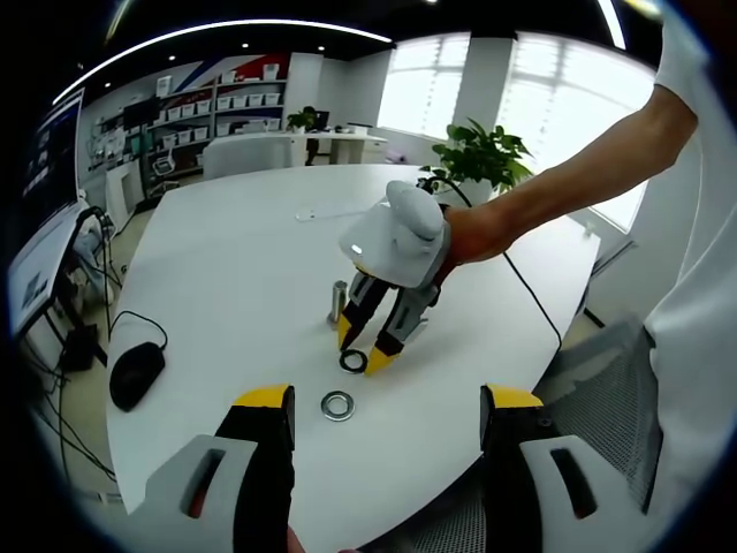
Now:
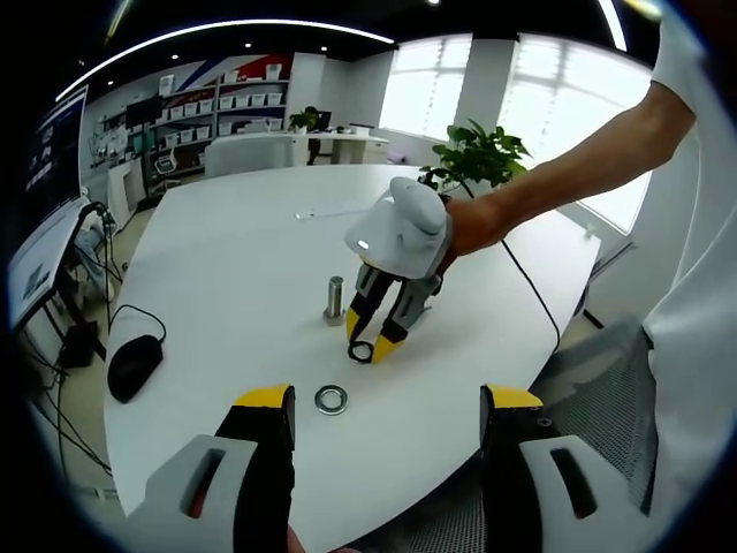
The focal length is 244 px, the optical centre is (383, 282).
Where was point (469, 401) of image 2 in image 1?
[470, 408]
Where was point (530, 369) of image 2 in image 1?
[532, 373]
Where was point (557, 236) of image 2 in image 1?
[556, 235]
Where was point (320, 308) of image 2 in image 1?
[324, 312]
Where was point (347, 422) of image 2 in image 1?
[351, 427]
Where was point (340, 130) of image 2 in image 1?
[338, 130]
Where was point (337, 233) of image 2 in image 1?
[333, 237]
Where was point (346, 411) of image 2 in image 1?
[352, 418]
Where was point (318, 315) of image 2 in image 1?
[321, 319]
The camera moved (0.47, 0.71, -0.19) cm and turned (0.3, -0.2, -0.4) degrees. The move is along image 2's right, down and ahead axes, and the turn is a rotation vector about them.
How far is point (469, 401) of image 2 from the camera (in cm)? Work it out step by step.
Same point in image 1: (470, 408)
Lens distortion: too large to triangulate
Depth by eye ≈ 26.3 cm
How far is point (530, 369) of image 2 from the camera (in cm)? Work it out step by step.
Same point in image 1: (532, 373)
Lens distortion: too large to triangulate
Depth by eye ≈ 31.3 cm
